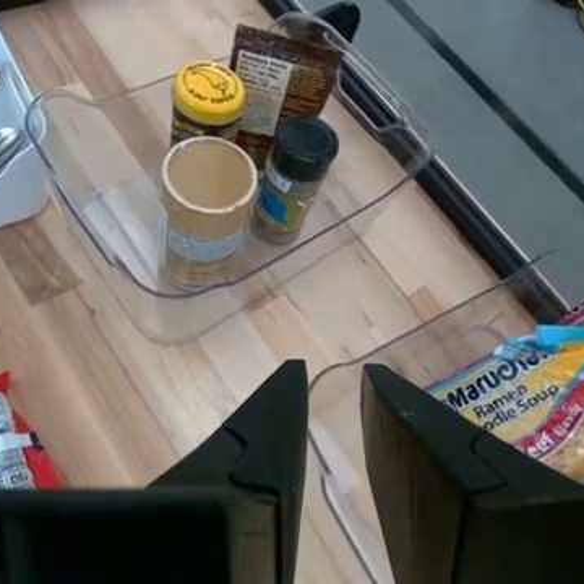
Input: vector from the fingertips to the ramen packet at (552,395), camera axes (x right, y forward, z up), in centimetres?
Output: 15.9, 22.6, -4.6
